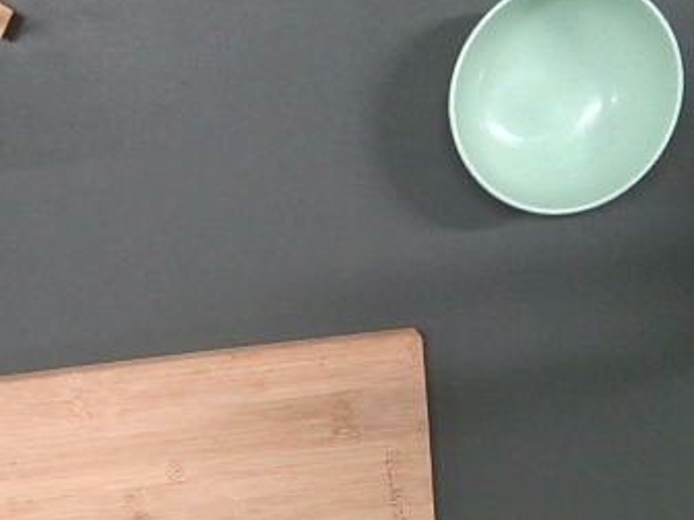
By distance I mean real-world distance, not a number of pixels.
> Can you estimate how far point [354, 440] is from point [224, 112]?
approximately 24.1 cm
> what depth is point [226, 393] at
approximately 54.3 cm
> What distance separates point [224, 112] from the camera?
approximately 52.1 cm
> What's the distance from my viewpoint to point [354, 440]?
approximately 56.1 cm
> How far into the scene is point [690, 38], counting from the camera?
approximately 54.9 cm
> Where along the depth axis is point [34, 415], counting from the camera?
approximately 53.1 cm
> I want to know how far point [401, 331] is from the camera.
approximately 56.0 cm
